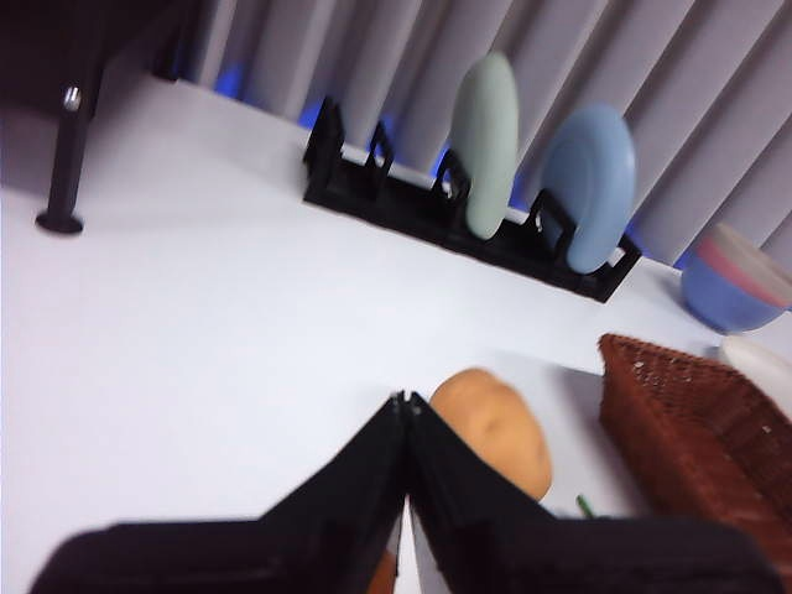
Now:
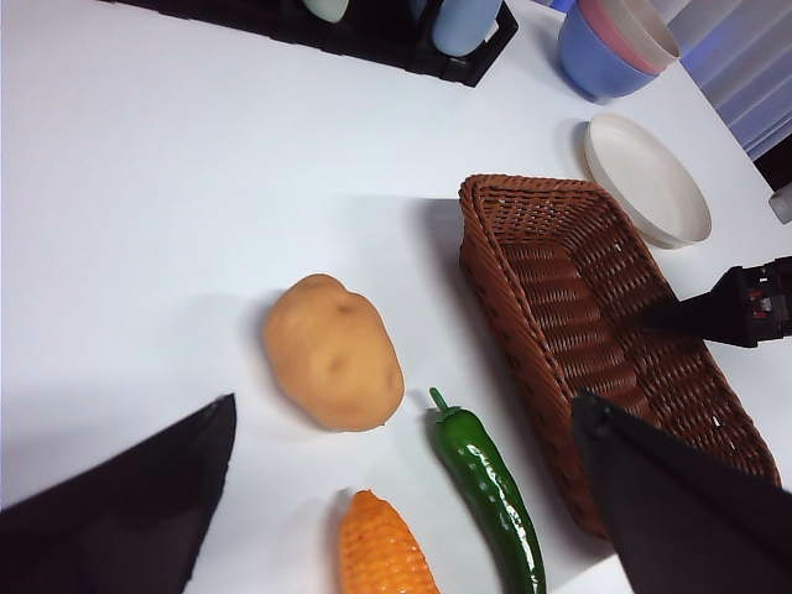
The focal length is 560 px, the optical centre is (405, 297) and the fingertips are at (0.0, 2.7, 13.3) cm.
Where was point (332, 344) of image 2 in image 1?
[489, 410]
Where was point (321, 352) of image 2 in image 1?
[479, 414]
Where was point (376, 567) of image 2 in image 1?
out of view
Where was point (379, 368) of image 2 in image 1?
[530, 439]
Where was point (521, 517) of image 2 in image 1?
out of view
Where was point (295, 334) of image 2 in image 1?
[457, 400]
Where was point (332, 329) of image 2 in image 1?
[489, 398]
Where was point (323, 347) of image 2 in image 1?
[481, 410]
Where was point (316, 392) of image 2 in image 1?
[475, 444]
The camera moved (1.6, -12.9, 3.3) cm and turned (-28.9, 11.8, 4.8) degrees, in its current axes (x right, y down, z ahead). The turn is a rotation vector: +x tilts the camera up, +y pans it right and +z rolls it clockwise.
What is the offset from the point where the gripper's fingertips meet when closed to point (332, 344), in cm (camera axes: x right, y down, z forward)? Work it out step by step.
Same point in image 1: (489, 410)
Lens distortion: small
Without the rotation = (489, 410) rotated by (28.9, -11.8, -4.8) degrees = (368, 117)
Parallax in y = 117 − 344 = -227 px
Pixels from centre = 117 − 297 = -180 px
Depth = (focal length × move down − pixels from centre × move ahead) ÷ parallax = (560 × (-12.9) − (-180) × 3.3) ÷ (-227) = (-7224 − (-594)) ÷ (-227) = -6630 ÷ (-227) = 29.2 cm
Right of the camera = (x − centre x) × depth ÷ focal length = (332 − 405) × 29.2 ÷ 560 = -3.8 cm
Down from the camera = (y − centre y) × depth ÷ focal length = (344 − 297) × 29.2 ÷ 560 = 2.5 cm
Offset = (right, down, depth) − fingertips = (-3.8, 2.5, 29.2) − (0.0, 2.7, 13.3) = (-3.8, -0.2, 15.9) cm
Between the fingers? no
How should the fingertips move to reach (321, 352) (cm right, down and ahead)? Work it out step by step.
Same point in image 1: (479, 414)
Lens distortion: small
Without the rotation = (479, 414) rotated by (28.9, -11.8, -4.8) degrees = (359, 122)
Parallax in y = 122 − 352 = -230 px
Pixels from centre = 122 − 297 = -175 px
Depth = (focal length × move down − pixels from centre × move ahead) ÷ parallax = (560 × (-12.9) − (-175) × 3.3) ÷ (-230) = (-7224 − (-577.5)) ÷ (-230) = -6646.5 ÷ (-230) = 28.9 cm
Right of the camera = (x − centre x) × depth ÷ focal length = (321 − 405) × 28.9 ÷ 560 = -4.3 cm
Down from the camera = (y − centre y) × depth ÷ focal length = (352 − 297) × 28.9 ÷ 560 = 2.8 cm
Offset = (right, down, depth) − fingertips = (-4.3, 2.8, 28.9) − (0.0, 2.7, 13.3) = (-4.3, 0.1, 15.6) cm
Between the fingers? no
